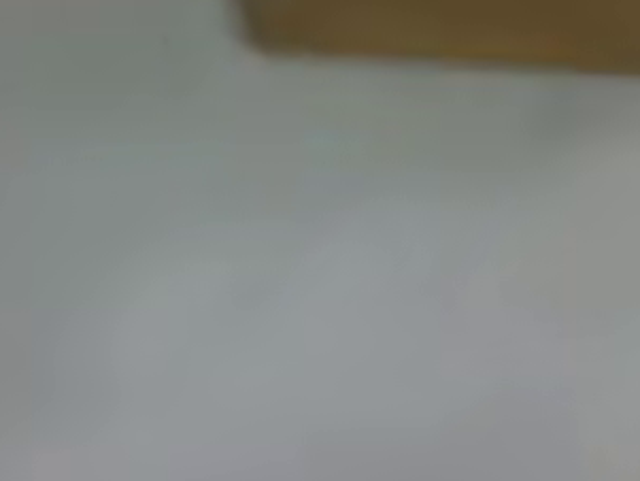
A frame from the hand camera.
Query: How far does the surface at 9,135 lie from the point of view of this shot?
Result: The range from the camera to the surface at 9,135 is 19 centimeters.
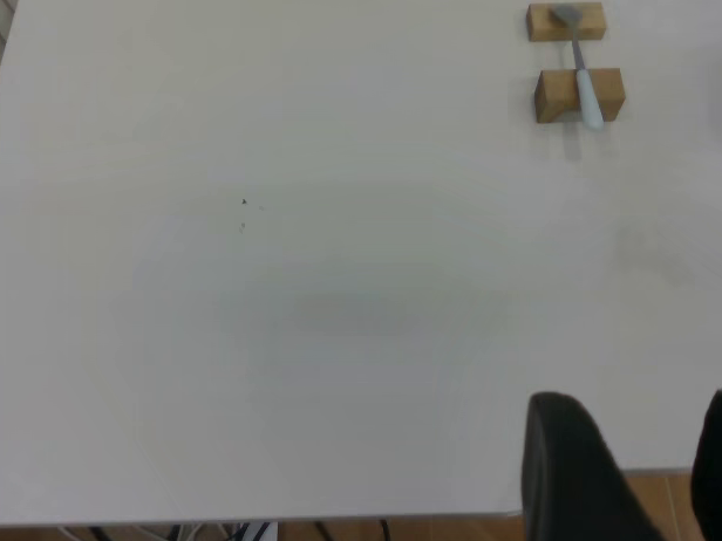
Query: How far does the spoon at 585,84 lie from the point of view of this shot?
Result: The range from the camera to the spoon at 585,84 is 53 centimeters.
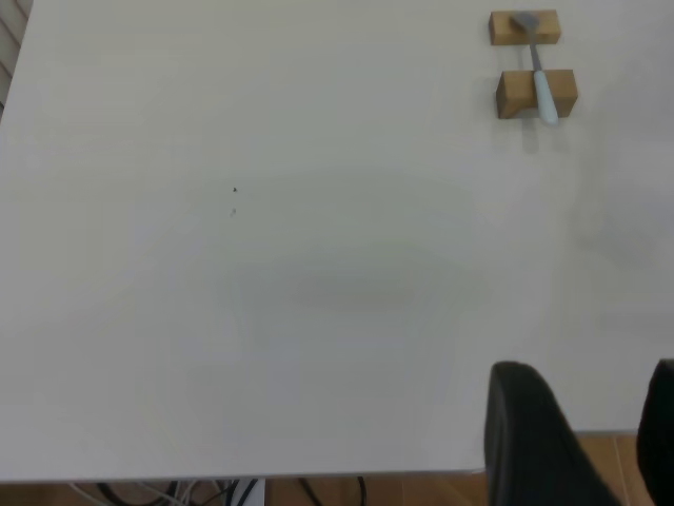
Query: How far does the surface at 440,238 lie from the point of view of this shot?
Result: The range from the camera to the surface at 440,238 is 51 centimeters.
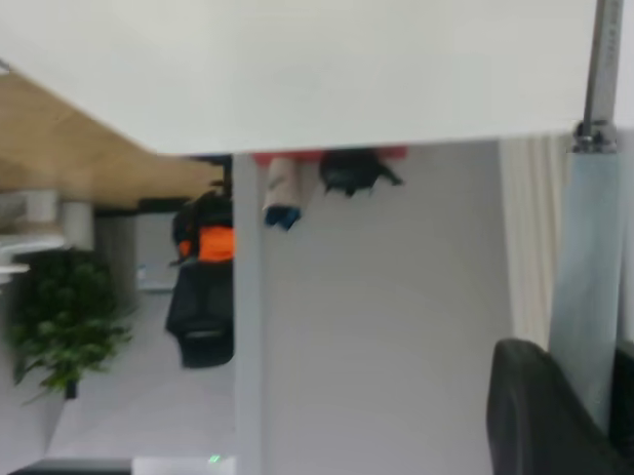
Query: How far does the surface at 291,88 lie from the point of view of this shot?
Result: The range from the camera to the surface at 291,88 is 45 centimeters.
